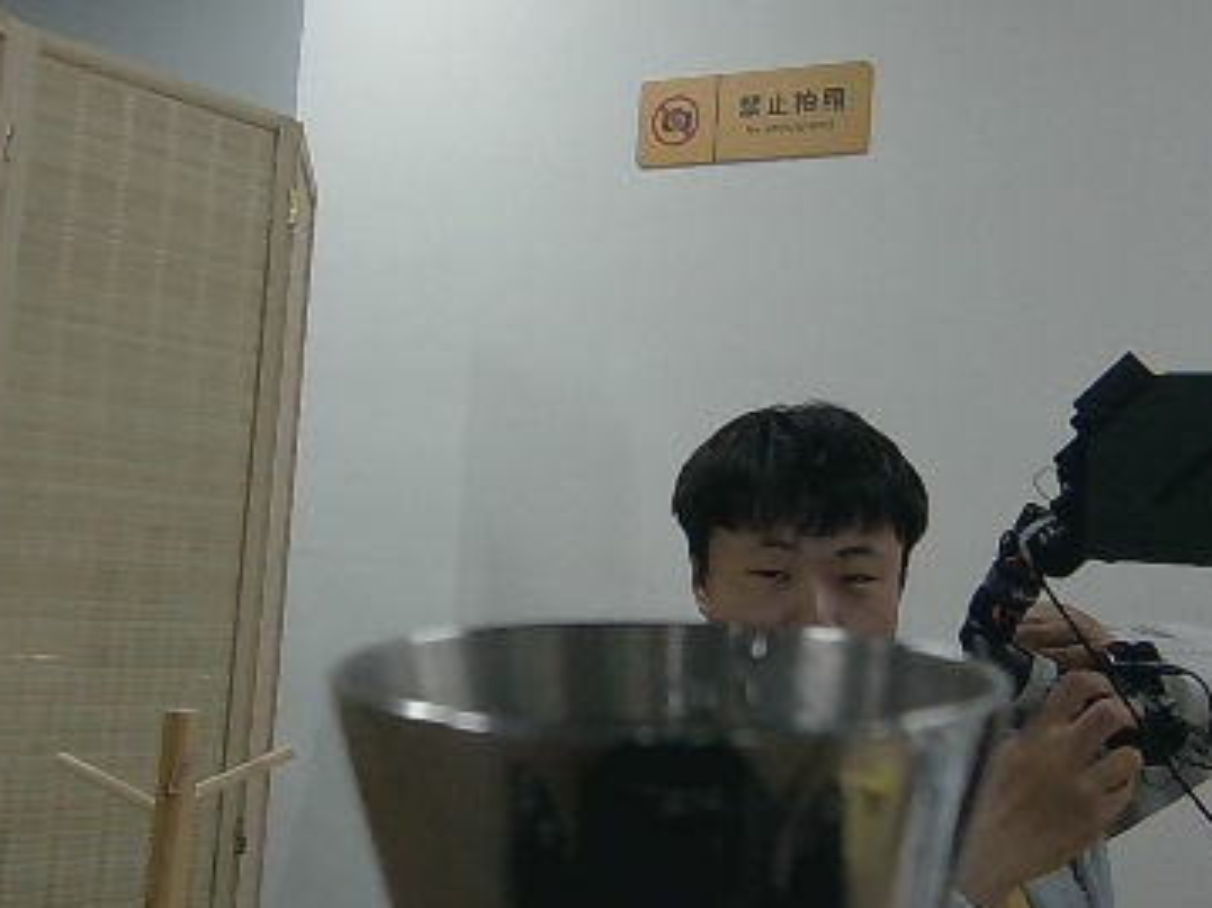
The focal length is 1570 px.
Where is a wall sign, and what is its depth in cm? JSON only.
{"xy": [811, 109], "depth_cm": 250.3}
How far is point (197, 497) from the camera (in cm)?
186.9
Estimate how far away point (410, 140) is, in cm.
287.0
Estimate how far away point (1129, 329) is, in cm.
222.8
